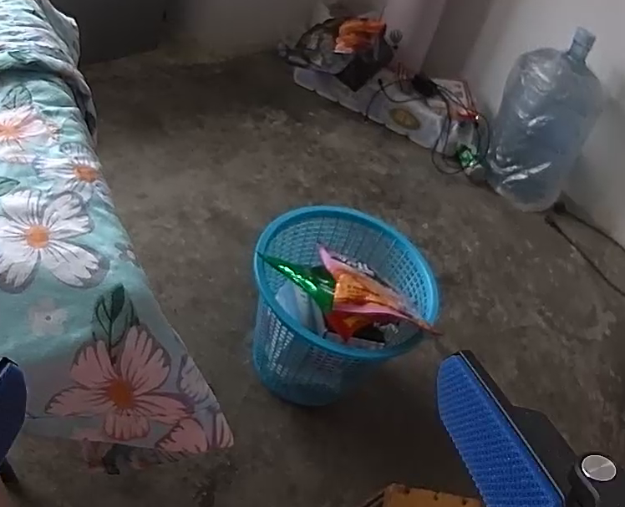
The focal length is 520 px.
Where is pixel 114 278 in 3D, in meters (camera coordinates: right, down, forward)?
(-0.084, 0.011, 0.207)

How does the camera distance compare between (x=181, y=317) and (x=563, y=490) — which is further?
(x=181, y=317)

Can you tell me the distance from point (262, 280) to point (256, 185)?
48.2cm

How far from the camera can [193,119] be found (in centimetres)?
115.9

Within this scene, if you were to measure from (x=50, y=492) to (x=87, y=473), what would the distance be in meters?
0.057

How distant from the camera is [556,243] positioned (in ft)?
4.151

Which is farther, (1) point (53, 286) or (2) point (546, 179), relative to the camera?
(2) point (546, 179)

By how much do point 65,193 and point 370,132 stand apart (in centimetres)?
118.5

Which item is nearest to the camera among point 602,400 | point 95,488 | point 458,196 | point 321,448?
point 95,488

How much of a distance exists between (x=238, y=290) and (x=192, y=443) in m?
0.654

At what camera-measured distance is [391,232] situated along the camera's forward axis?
0.718m

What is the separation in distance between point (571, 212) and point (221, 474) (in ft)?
4.122

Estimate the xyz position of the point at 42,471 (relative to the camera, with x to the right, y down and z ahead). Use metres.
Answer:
(-0.341, 0.293, 0.558)

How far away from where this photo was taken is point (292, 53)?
1297mm

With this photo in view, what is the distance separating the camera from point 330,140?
1265 mm

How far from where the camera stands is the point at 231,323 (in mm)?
813

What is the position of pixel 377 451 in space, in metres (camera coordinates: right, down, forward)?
(0.105, 0.300, 0.736)

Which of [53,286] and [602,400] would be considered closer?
[53,286]

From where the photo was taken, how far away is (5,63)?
0.938 feet

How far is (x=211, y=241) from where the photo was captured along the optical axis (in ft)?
3.025

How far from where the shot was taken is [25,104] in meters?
0.276

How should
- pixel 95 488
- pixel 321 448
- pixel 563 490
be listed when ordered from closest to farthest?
pixel 563 490, pixel 95 488, pixel 321 448

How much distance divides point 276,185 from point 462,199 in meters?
0.492
